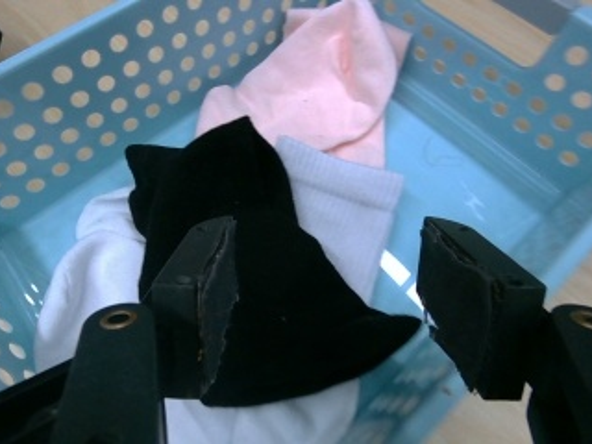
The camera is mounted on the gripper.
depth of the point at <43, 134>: 195 mm
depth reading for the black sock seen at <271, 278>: 175 mm
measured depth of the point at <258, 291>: 173 mm
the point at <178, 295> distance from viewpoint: 70 mm
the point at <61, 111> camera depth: 193 mm
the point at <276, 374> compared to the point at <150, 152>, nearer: The point at <276, 374>
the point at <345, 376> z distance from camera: 164 mm
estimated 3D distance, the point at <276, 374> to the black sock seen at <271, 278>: 39 mm
